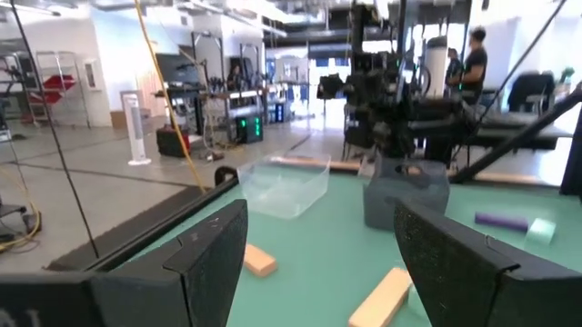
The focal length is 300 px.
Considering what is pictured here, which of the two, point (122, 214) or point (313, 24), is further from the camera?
point (313, 24)

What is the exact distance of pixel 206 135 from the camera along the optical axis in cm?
457.2

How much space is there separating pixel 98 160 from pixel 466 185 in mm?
4345

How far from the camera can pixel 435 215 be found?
3.49 inches

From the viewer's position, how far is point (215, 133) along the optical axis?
463.0 centimetres

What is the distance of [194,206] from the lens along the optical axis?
573 millimetres

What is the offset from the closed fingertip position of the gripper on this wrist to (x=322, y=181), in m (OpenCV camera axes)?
(0.053, 0.014, 0.535)

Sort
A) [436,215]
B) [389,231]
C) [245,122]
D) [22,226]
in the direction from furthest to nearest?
1. [245,122]
2. [22,226]
3. [389,231]
4. [436,215]

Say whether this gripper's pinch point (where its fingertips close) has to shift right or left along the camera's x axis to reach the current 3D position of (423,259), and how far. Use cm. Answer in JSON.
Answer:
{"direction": "right", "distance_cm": 2.8}

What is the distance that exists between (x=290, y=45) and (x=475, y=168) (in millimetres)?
4712

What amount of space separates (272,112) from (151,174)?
240.9 centimetres

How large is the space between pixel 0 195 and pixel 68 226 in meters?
0.980

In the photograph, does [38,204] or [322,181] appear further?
[38,204]

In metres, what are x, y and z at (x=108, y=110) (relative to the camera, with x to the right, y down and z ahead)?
(-3.326, -1.006, 5.259)

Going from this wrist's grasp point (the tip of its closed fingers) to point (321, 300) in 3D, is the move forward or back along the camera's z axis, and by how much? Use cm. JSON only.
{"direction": "forward", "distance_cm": 24.5}

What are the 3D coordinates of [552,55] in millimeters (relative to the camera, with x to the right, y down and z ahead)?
(3466, -1479, 3902)

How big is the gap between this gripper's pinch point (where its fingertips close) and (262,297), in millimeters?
293

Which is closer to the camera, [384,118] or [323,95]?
[323,95]

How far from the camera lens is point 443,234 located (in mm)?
77

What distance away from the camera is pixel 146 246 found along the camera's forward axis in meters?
0.461

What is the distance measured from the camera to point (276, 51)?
491.7cm

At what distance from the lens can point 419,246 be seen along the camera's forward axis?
0.088m

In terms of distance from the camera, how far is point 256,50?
15.973ft

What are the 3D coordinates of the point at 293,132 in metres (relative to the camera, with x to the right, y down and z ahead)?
(-0.003, -0.583, 5.059)

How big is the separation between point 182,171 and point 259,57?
2470 mm

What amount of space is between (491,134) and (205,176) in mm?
2871

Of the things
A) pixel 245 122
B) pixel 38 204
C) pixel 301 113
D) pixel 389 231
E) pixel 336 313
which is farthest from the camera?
pixel 301 113
